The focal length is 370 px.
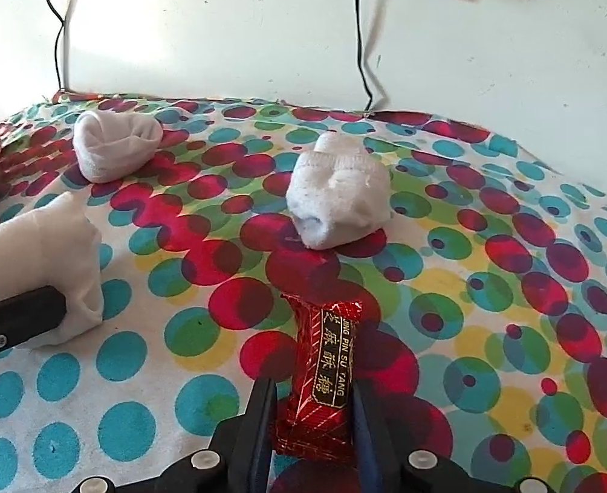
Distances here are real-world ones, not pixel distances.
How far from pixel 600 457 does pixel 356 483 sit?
0.103 metres

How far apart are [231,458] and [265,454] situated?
11 mm

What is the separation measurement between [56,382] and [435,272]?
0.594 feet

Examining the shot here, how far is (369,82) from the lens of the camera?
10.94 inches

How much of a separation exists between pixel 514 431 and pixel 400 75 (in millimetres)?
255

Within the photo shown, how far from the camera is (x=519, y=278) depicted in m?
0.165

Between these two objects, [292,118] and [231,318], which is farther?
[292,118]

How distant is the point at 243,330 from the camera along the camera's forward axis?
0.147 m

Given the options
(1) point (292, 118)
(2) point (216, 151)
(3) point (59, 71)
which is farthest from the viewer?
(3) point (59, 71)

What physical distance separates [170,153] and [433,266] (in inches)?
7.85

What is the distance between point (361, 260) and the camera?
0.572ft

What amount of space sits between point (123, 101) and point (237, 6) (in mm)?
176

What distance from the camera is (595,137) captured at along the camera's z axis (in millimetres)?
217

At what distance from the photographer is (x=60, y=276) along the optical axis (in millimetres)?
130

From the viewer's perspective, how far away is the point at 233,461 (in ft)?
0.240

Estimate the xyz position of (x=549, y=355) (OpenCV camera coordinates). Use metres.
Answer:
(0.108, 0.045, 0.132)

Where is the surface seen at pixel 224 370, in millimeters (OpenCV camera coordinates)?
(-30, 47, 134)

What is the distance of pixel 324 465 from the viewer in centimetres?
10.7

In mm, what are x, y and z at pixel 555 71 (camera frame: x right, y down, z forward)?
(180, -136, 204)

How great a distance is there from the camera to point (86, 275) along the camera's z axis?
14.0 centimetres

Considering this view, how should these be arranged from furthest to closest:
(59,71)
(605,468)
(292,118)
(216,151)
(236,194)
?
(59,71)
(292,118)
(216,151)
(236,194)
(605,468)

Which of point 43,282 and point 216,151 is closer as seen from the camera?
point 43,282
